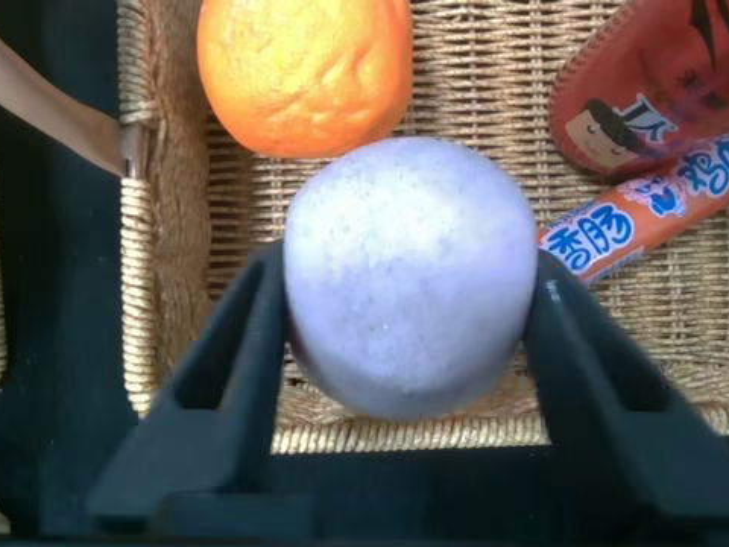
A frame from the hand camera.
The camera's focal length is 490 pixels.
the surface at (368, 345) camera depth - 11.0 centimetres
depth to the surface at (708, 471) - 7.6 centimetres
Distance (the surface at (179, 269), the surface at (11, 423)) - 11.8 centimetres
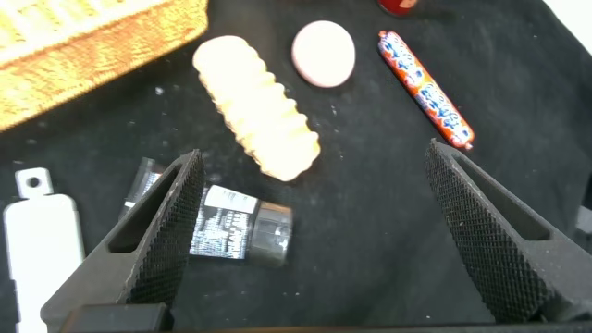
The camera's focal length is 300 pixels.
the surface at (330, 69) camera depth - 30.6 centimetres
depth to the surface at (261, 154) - 25.7 centimetres
Distance (the surface at (261, 154), the surface at (517, 318)) - 20.6 centimetres
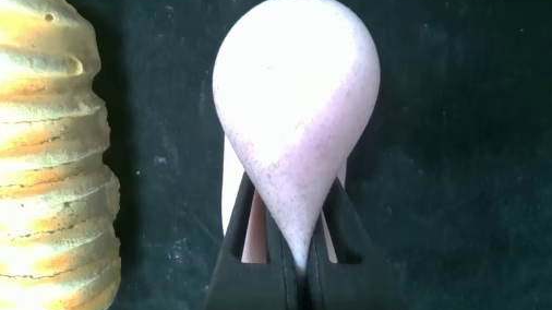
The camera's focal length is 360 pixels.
the surface at (112, 131) camera depth - 13.8 centimetres
depth to the surface at (354, 234) - 8.3 centimetres
Distance (the surface at (259, 76), the surface at (354, 234)) - 4.3 centimetres
